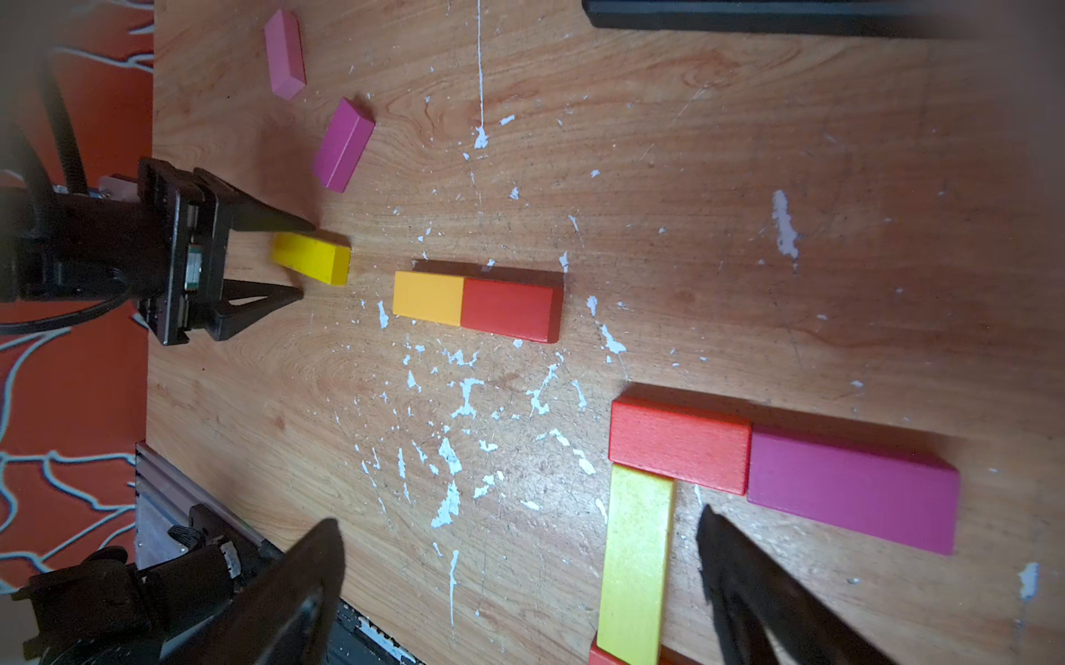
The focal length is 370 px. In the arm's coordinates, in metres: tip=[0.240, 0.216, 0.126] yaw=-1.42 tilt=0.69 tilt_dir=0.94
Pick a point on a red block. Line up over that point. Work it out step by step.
Red block: at (678, 441)
Spot straight below the gripper: (628, 439)
Error right in the picture ≈ 0.023 m
Error up in the picture ≈ 0.002 m
Picture right, in the arm's axes = (cos(yaw), sin(yaw)) = (cos(-1.42), sin(-1.42)) = (0.150, -0.989)
Picture up, in the arm's axes = (-sin(yaw), cos(yaw)) = (0.989, 0.150)
Move = error right · picture right + error up · picture up = 0.023 · (0.150, -0.989) + 0.002 · (0.989, 0.150) = (0.005, -0.022) m
Goal = tip + move = (0.240, 0.216) + (0.005, -0.022) = (0.245, 0.194) m
Length of the move = √(0.005² + (-0.022)²) = 0.023 m
Already lined up (within 0.02 m)? 0.023 ≥ 0.02, so no
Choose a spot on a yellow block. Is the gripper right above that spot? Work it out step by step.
Yellow block: at (641, 492)
Spot straight below the gripper: (628, 439)
Error right in the picture ≈ 0.006 m
Error up in the picture ≈ -0.024 m
Picture right, in the arm's axes = (cos(yaw), sin(yaw)) = (cos(-1.42), sin(-1.42)) = (0.150, -0.989)
Picture up, in the arm's axes = (-sin(yaw), cos(yaw)) = (0.989, 0.150)
Move = error right · picture right + error up · picture up = 0.006 · (0.150, -0.989) + (-0.024) · (0.989, 0.150) = (-0.023, -0.010) m
Goal = tip + move = (0.240, 0.216) + (-0.023, -0.010) = (0.217, 0.206) m
Length of the move = √((-0.023)² + (-0.010)²) = 0.025 m
Lined up (within 0.02 m)? 0.025 ≥ 0.02, so no
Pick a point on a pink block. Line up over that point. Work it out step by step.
Pink block: at (349, 130)
Spot straight below the gripper: (628, 439)
Error right in the picture ≈ -0.209 m
Error up in the picture ≈ 0.188 m
Picture right, in the arm's axes = (cos(yaw), sin(yaw)) = (cos(-1.42), sin(-1.42)) = (0.150, -0.989)
Picture up, in the arm's axes = (-sin(yaw), cos(yaw)) = (0.989, 0.150)
Move = error right · picture right + error up · picture up = -0.209 · (0.150, -0.989) + 0.188 · (0.989, 0.150) = (0.155, 0.235) m
Goal = tip + move = (0.240, 0.216) + (0.155, 0.235) = (0.395, 0.451) m
Length of the move = √(0.155² + 0.235²) = 0.282 m
Already lined up (within 0.02 m)? 0.282 ≥ 0.02, so no
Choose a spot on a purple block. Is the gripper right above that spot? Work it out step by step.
Purple block: at (885, 495)
Spot straight below the gripper: (628, 439)
Error right in the picture ≈ 0.092 m
Error up in the picture ≈ -0.006 m
Picture right, in the arm's axes = (cos(yaw), sin(yaw)) = (cos(-1.42), sin(-1.42)) = (0.150, -0.989)
Picture up, in the arm's axes = (-sin(yaw), cos(yaw)) = (0.989, 0.150)
Move = error right · picture right + error up · picture up = 0.092 · (0.150, -0.989) + (-0.006) · (0.989, 0.150) = (0.008, -0.092) m
Goal = tip + move = (0.240, 0.216) + (0.008, -0.092) = (0.248, 0.124) m
Length of the move = √(0.008² + (-0.092)²) = 0.092 m
Lined up (within 0.02 m)? 0.092 ≥ 0.02, so no
